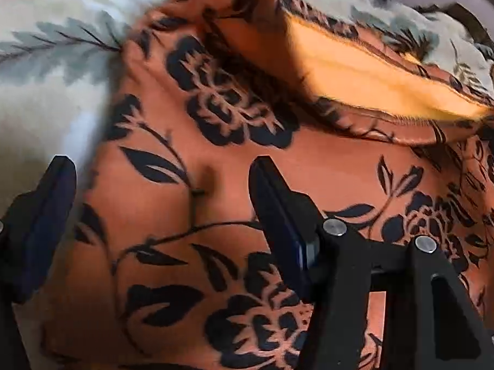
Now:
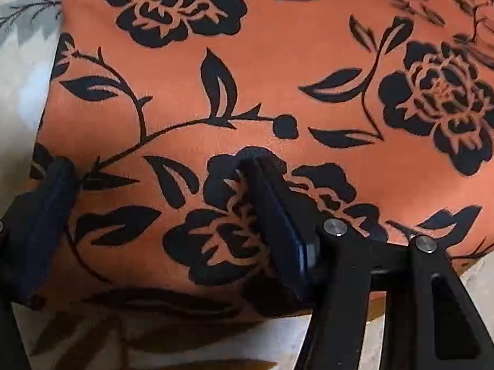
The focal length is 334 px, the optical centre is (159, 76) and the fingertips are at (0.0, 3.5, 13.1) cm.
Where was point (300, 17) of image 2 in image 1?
[341, 146]
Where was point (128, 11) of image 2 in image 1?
[194, 98]
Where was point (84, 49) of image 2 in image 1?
[150, 122]
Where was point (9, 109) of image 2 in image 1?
[45, 149]
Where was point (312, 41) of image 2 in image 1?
[344, 171]
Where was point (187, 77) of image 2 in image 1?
[238, 180]
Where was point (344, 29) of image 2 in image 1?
[372, 167]
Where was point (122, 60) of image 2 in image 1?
[183, 146]
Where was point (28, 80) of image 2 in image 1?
[70, 125]
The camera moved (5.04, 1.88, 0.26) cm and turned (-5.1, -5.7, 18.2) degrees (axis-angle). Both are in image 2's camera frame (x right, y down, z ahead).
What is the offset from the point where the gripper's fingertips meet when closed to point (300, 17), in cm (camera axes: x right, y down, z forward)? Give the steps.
Match in image 1: (341, 146)
Lens distortion: too large to triangulate
Depth: about 15.3 cm
Right of the camera: about 7.0 cm
Down from the camera: about -2.9 cm
From the fingertips = (right, down, depth) - fingertips = (7.0, -2.9, 15.3) - (0.0, 3.5, 13.1) = (7.0, -6.4, 2.2) cm
Between the fingers? no
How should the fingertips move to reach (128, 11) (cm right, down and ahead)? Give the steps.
Match in image 1: (194, 98)
Lens distortion: small
Corrected for the turn = (194, 98) rotated by (5.1, 5.7, -18.2) degrees = (228, 51)
Shift in x = 228 - 128 = 100 px
Pixels from centre = 228 - 159 = 69 px
Depth = (focal length * move right - pixels from centre * move ahead) / shift = (334 * 5.04 - 69 * 0.26) / 100 = (1683.36 - 17.94) / 100 = 1665.42 / 100 = 16.7 cm
Right of the camera = (x - centre x) * depth / focal length = (128 - 159) * 16.7 / 334 = -1.5 cm
Down from the camera = (y - centre y) * depth / focal length = (11 - 76) * 16.7 / 334 = -3.2 cm
From the fingertips = (right, down, depth) - fingertips = (-1.5, -3.2, 16.7) - (0.0, 3.5, 13.1) = (-1.5, -6.7, 3.6) cm
Between the fingers? no
